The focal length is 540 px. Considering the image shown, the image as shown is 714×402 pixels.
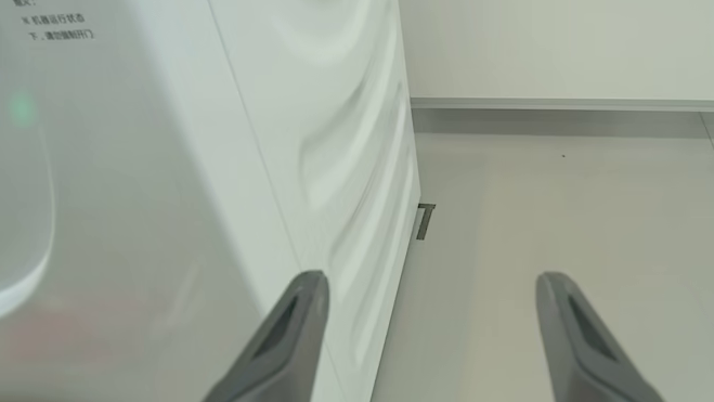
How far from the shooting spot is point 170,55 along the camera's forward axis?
23.8cm

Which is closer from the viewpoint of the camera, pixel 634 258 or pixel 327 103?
pixel 327 103

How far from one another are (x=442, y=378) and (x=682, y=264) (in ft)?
1.13

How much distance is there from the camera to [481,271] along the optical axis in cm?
68.2

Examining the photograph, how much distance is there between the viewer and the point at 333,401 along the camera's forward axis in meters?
0.42

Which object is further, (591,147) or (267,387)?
(591,147)

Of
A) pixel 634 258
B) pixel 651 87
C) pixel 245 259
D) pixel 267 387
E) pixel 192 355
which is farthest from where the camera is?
pixel 651 87

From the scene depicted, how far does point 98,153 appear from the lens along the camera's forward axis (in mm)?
263

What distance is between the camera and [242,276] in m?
0.30

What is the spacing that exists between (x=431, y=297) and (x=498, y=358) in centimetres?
12.4

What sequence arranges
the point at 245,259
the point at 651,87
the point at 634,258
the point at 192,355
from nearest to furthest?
the point at 245,259 < the point at 192,355 < the point at 634,258 < the point at 651,87

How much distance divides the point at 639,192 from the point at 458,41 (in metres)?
0.35

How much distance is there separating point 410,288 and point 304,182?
0.34 m

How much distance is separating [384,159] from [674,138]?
548mm

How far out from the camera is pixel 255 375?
0.08m

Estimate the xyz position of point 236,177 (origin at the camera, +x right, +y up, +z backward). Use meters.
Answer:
(-0.063, 0.012, -0.286)

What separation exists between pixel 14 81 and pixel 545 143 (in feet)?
2.58

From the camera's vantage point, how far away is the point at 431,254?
723 mm

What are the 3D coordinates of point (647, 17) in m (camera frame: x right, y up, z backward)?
(0.400, 0.255, -0.743)

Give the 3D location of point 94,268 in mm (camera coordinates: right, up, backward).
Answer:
(-151, -39, -317)

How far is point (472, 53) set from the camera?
835mm

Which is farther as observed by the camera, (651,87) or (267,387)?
(651,87)

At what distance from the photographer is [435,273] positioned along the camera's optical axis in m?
0.69
